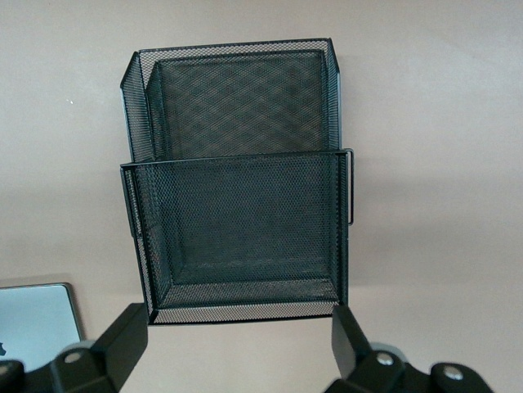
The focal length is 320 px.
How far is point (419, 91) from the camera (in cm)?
46.4
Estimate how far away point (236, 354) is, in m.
0.571
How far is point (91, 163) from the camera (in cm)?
49.5
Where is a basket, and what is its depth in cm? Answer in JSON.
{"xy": [240, 237], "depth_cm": 51.5}
